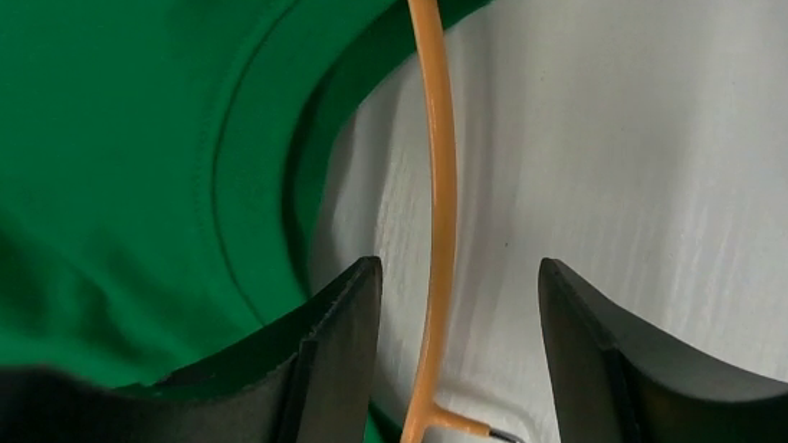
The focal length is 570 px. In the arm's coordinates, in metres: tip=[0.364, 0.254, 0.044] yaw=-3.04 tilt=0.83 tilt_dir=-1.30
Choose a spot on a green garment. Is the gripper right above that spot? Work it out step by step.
Green garment: at (203, 5)
Spot straight below the gripper: (477, 253)
Error right in the picture ≈ -0.062 m
Error up in the picture ≈ 0.069 m
Picture right, in the arm's axes = (cos(yaw), sin(yaw)) = (cos(-3.04), sin(-3.04)) = (-0.995, -0.101)
Picture up, in the arm's axes = (-sin(yaw), cos(yaw)) = (0.101, -0.995)
Move = error right * picture right + error up * picture up = -0.062 * (-0.995, -0.101) + 0.069 * (0.101, -0.995) = (0.069, -0.062) m
Goal = tip + move = (0.364, 0.254) + (0.069, -0.062) = (0.433, 0.192) m
Distance to move = sqrt(0.069^2 + (-0.062)^2) = 0.093 m
Lined up (within 0.02 m)? 0.093 >= 0.02, so no
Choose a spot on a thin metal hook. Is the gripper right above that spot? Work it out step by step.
Thin metal hook: at (496, 435)
Spot straight below the gripper: (477, 253)
Error right in the picture ≈ 0.006 m
Error up in the picture ≈ -0.059 m
Picture right, in the arm's axes = (cos(yaw), sin(yaw)) = (cos(-3.04), sin(-3.04)) = (-0.995, -0.101)
Picture up, in the arm's axes = (-sin(yaw), cos(yaw)) = (0.101, -0.995)
Move = error right * picture right + error up * picture up = 0.006 * (-0.995, -0.101) + (-0.059) * (0.101, -0.995) = (-0.012, 0.058) m
Goal = tip + move = (0.364, 0.254) + (-0.012, 0.058) = (0.352, 0.312) m
Distance to move = sqrt((-0.012)^2 + 0.058^2) = 0.059 m
Lined up (within 0.02 m)? 0.059 >= 0.02, so no
